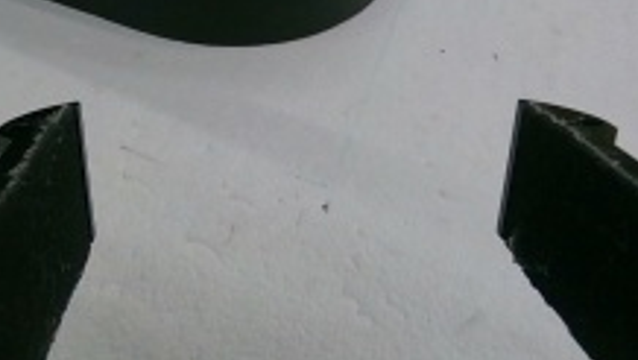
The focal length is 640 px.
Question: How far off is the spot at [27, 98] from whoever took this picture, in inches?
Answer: Estimated at 7.9 inches.

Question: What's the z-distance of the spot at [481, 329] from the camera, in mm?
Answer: Its depth is about 178 millimeters.

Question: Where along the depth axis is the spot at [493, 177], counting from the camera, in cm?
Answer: Roughly 21.2 centimeters from the viewpoint.

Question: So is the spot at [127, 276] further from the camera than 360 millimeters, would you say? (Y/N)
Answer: N.

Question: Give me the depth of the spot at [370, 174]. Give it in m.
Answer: Looks like 0.204 meters.

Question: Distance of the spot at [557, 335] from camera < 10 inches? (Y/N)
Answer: Y.

